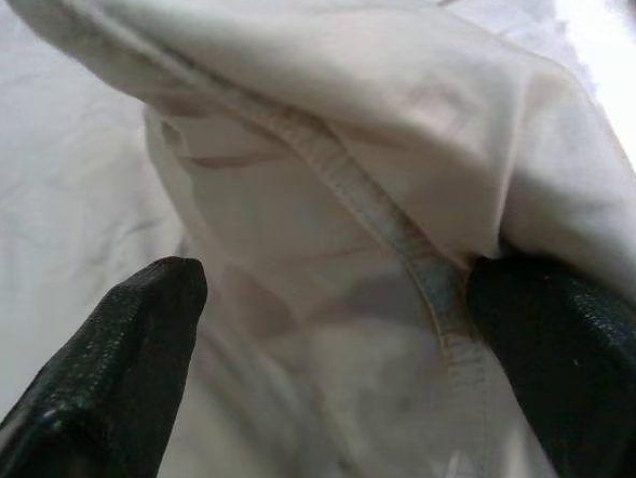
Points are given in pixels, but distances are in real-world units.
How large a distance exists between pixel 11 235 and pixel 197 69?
171 mm

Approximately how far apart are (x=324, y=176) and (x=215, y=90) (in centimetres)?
2.6

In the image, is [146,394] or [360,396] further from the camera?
[360,396]

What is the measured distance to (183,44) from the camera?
0.241 feet

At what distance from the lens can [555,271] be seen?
7.6cm

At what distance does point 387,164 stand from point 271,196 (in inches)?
1.55

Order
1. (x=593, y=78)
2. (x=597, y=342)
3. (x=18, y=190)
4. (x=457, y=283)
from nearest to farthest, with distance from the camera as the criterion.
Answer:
(x=597, y=342)
(x=457, y=283)
(x=18, y=190)
(x=593, y=78)

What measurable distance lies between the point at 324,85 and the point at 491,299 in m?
0.052

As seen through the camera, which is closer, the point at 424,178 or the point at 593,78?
the point at 424,178

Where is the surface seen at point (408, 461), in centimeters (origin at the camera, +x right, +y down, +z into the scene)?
(2.7, 6.7, 13.1)

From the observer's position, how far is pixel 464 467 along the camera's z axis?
0.123 metres

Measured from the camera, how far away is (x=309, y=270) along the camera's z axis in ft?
0.398

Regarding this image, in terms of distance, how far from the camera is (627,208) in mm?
73

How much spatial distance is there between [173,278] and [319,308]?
2.36 inches

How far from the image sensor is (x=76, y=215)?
0.205 metres

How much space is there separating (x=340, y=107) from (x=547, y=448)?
2.62 inches

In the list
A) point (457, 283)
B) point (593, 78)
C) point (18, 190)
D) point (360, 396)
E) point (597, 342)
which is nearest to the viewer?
point (597, 342)

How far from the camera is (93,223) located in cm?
20.4

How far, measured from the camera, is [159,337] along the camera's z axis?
0.243 ft

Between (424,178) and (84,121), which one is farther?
(84,121)

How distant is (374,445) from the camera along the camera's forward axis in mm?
136

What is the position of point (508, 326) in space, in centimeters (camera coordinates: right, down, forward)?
(3.6, 1.6, 8.3)

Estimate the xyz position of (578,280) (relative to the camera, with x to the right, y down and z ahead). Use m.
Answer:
(0.044, 0.007, 0.074)
